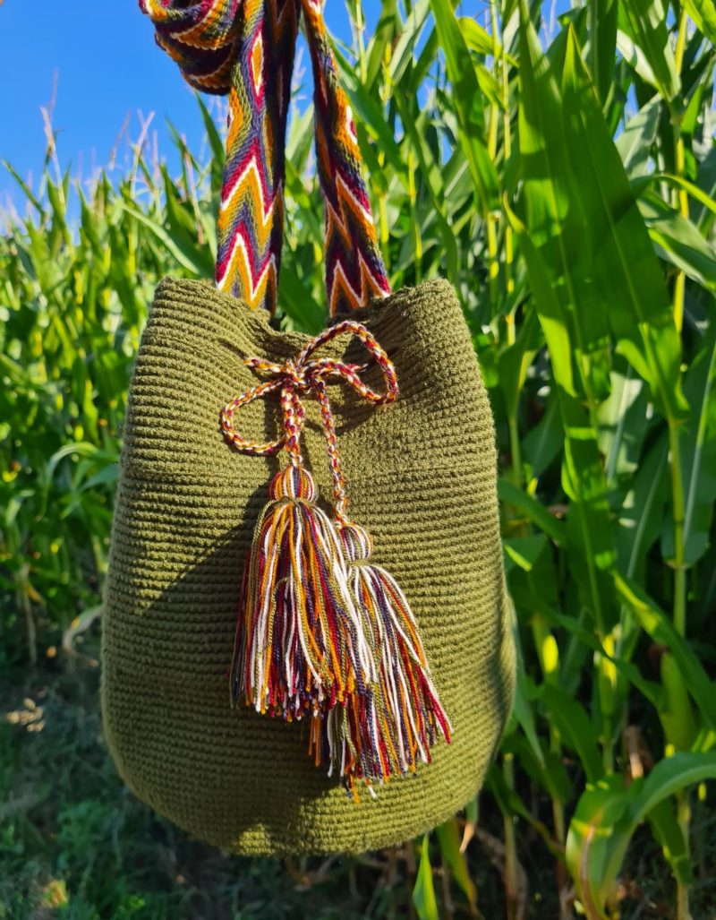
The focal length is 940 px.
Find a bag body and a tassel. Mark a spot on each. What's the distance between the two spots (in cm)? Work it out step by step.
Bag body: at (211, 545), depth: about 48.7 cm
Tassel: at (397, 688), depth: about 46.3 cm
Offset in the image plane: about 11.7 cm
Depth offset = 48.7 - 46.3 = 2.4 cm
Distance = sqrt(offset in the image plane^2 + depth offset^2) = sqrt(11.7^2 + 2.4^2) = 11.9 cm
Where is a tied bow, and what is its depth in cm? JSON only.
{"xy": [314, 383], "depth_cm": 50.8}
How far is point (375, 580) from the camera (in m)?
0.464
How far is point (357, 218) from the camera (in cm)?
54.1
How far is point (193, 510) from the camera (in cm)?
48.3
